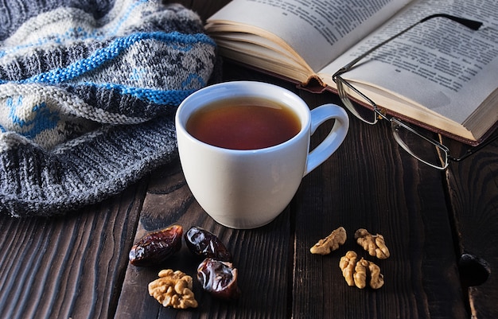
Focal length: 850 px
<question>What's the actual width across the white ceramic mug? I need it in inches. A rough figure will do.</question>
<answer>3</answer>
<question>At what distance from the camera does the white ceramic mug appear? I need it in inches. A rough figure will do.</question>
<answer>19</answer>
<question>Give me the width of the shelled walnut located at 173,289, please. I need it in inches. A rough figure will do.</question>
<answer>1</answer>
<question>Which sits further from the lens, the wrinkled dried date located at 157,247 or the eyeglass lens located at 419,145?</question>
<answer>eyeglass lens</answer>
